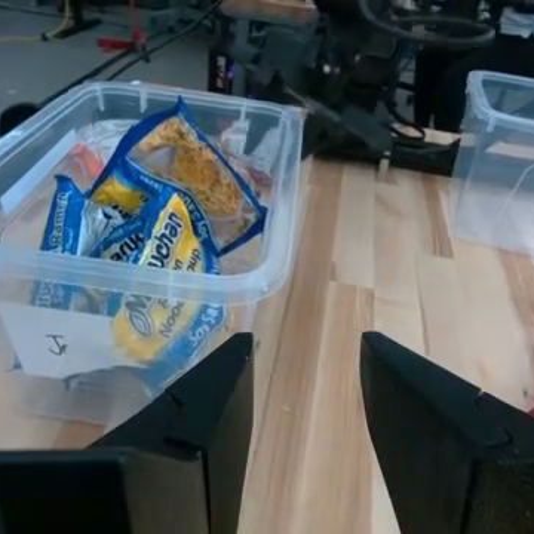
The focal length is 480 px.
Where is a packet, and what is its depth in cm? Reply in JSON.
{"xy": [174, 150], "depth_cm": 39.0}
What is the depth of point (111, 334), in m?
0.261
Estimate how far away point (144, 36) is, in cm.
437.0
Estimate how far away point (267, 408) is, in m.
0.357
